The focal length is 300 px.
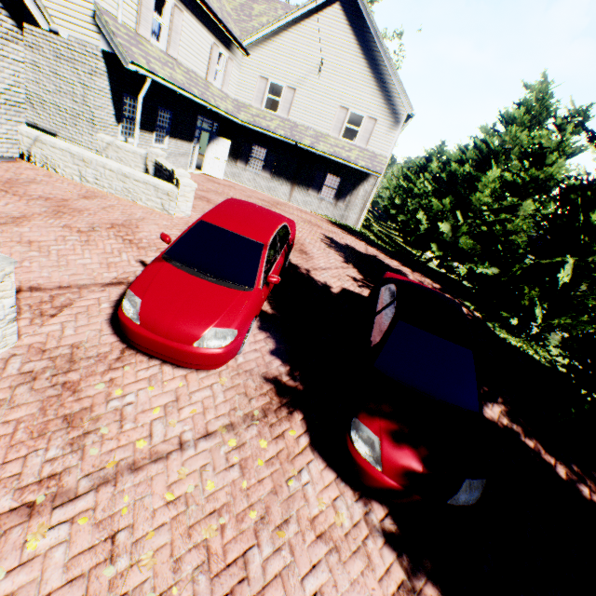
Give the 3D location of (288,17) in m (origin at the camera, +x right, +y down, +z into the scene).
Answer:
(-0.52, -14.94, 15.86)

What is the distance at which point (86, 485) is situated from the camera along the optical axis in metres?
3.10

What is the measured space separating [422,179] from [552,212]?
3272cm

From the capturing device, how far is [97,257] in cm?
588

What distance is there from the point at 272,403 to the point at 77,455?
2413 mm

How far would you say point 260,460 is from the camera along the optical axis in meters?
3.83

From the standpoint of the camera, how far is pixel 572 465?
549 cm

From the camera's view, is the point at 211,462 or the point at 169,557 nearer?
the point at 169,557

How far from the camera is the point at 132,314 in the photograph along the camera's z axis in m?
4.26

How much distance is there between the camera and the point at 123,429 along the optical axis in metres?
3.64

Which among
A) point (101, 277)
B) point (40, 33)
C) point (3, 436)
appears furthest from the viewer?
point (40, 33)

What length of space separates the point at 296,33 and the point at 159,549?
2170cm

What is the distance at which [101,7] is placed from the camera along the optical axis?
8891mm

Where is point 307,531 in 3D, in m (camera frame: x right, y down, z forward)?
(0.11, 2.64, 3.37)

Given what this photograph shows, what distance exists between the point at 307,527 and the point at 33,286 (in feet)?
17.9

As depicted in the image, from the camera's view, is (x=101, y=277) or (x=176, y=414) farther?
(x=101, y=277)

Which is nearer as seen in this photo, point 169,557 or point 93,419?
point 169,557

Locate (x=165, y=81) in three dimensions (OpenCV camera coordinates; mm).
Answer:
(-4780, -7799, 10734)

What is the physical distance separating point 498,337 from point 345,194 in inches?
503

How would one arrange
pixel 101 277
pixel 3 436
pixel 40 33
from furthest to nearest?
pixel 40 33 → pixel 101 277 → pixel 3 436

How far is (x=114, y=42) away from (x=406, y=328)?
1185 centimetres

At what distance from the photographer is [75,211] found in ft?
22.5

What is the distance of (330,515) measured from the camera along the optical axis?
140 inches
